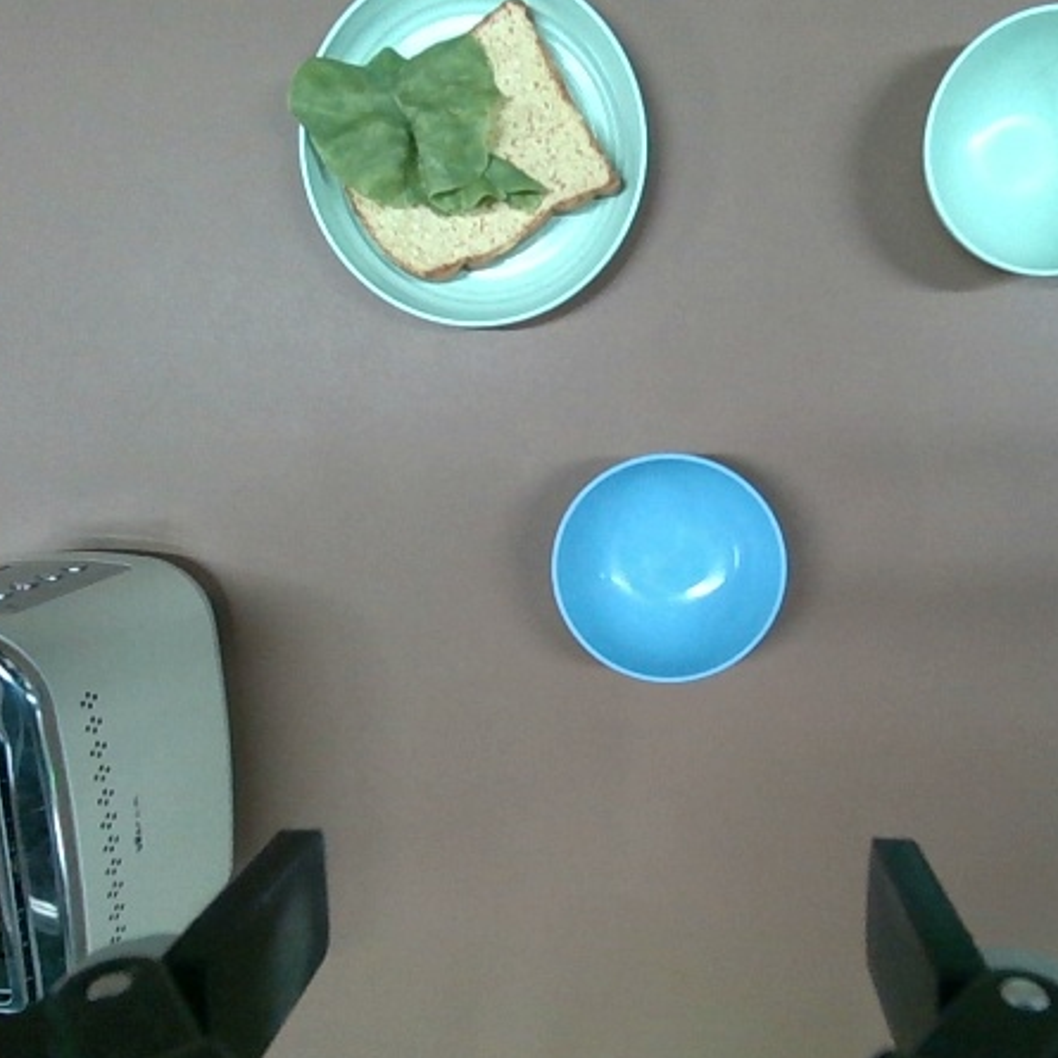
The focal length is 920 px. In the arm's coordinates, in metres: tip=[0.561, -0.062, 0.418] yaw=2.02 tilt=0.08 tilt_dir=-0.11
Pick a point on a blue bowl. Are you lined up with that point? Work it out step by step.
Blue bowl: pixel (666, 543)
Spot straight below the gripper: (667, 537)
Error right in the image ≈ -0.001 m
Error up in the image ≈ -0.004 m
Image right, in the arm's axes = (cos(yaw), sin(yaw)) = (cos(2.02), sin(2.02)) = (-0.434, 0.901)
Image up, in the arm's axes = (-sin(yaw), cos(yaw)) = (-0.901, -0.434)
Move = error right × image right + error up × image up = -0.001 × (-0.434, 0.901) + (-0.004) × (-0.901, -0.434) = (0.004, 0.001) m
Target = tip + move = (0.561, -0.062) + (0.004, 0.001) = (0.565, -0.061) m
Distance to move = √(0.004² + 0.001²) = 0.004 m
Lined up (within 0.02 m)? 0.004 < 0.02, so yes
